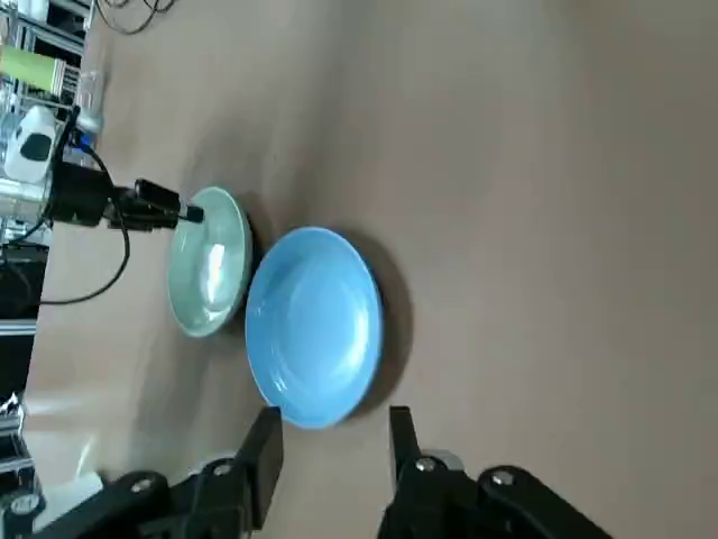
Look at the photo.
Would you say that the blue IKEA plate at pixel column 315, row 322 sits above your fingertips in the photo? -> Yes
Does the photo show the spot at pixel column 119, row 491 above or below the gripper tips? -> Below
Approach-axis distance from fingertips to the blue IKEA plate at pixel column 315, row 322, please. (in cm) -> Approximately 29.9 cm
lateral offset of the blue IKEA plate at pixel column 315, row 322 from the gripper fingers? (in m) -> Left 0.040 m
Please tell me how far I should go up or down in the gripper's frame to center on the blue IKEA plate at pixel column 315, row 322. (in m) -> Down 0.034 m
